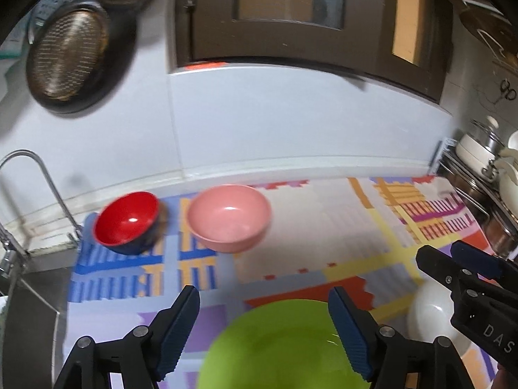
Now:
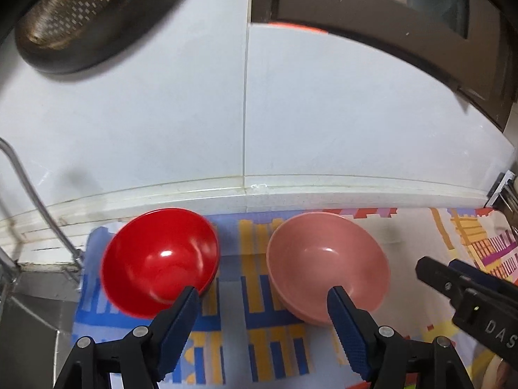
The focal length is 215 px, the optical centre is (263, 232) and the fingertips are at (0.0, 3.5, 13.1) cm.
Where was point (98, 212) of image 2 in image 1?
[91, 203]
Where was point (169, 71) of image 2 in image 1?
[128, 109]
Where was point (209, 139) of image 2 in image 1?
[157, 148]
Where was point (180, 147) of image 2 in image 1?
[140, 155]
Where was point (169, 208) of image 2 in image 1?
[131, 193]
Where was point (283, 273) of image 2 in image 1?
[200, 226]
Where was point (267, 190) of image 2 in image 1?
[199, 177]
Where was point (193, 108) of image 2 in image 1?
[145, 130]
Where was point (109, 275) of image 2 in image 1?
[97, 239]
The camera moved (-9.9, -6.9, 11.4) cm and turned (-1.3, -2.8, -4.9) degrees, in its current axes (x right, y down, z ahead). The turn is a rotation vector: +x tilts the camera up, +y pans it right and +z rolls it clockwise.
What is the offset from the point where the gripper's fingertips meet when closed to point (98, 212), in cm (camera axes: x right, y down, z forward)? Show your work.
In image 1: (91, 203)
Lens distortion: too large to triangulate
Estimated depth ~ 23.7 cm
Right of the camera ~ -23.2 cm
Down from the camera ~ -2.8 cm
Offset = (right, down, depth) - fingertips = (-23.2, -2.8, 23.7) - (0.0, 3.5, 13.1) = (-23.2, -6.3, 10.6) cm
Is that point where the fingertips would close? no
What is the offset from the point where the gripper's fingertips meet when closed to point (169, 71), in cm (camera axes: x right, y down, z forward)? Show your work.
In image 1: (128, 109)
Lens distortion: too large to triangulate
Estimated depth ~ 14.6 cm
Right of the camera ~ -8.9 cm
Down from the camera ~ -15.2 cm
Offset = (right, down, depth) - fingertips = (-8.9, -15.2, 14.6) - (0.0, 3.5, 13.1) = (-8.9, -18.7, 1.5) cm
Is that point where the fingertips would close? no
